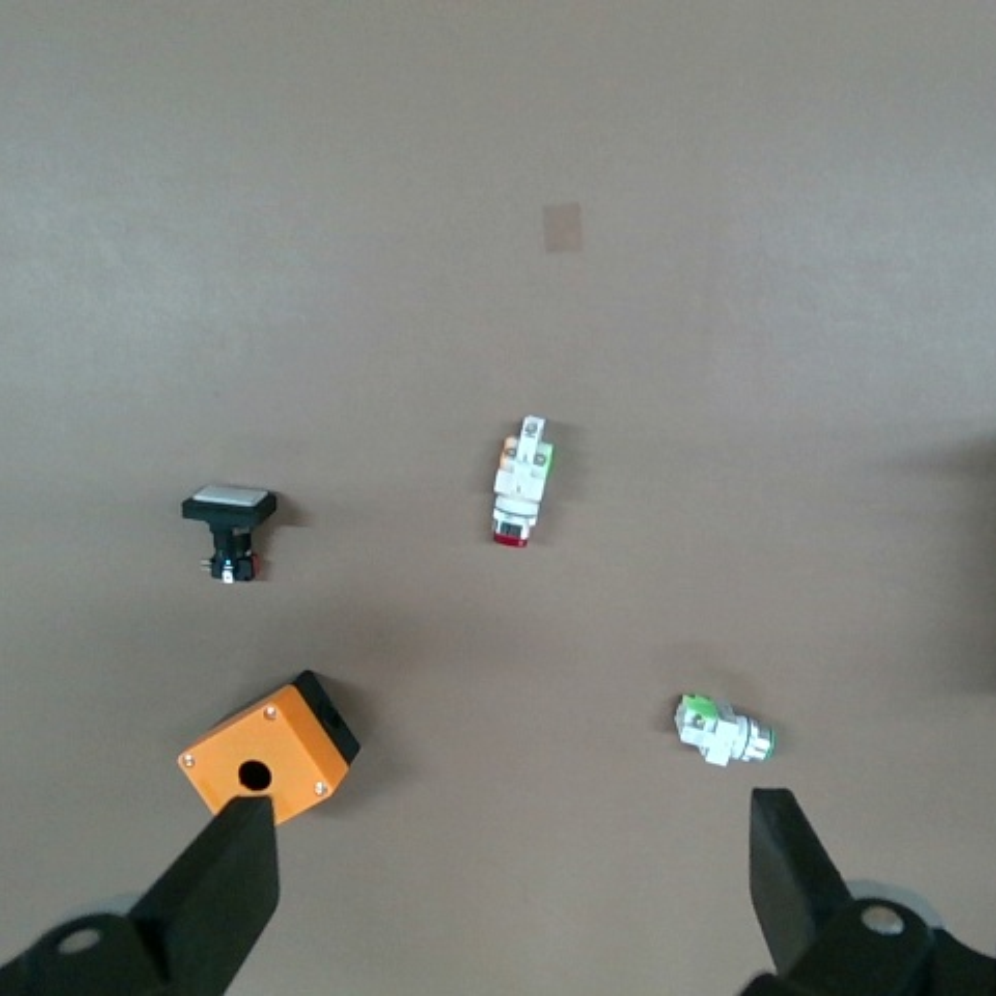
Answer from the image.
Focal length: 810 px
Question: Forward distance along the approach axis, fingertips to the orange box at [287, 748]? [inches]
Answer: 13.0

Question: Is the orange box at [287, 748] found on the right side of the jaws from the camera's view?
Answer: No.

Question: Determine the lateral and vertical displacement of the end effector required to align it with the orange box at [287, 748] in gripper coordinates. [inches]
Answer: 6.6 left / 4.7 down

